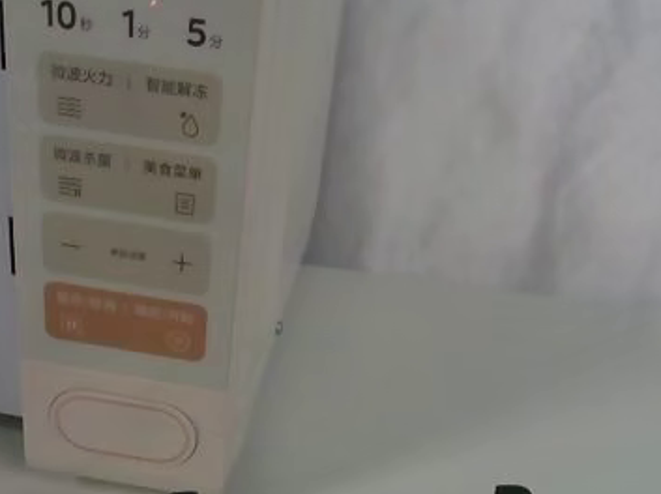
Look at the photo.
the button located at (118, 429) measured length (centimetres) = 6
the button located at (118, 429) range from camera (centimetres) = 28
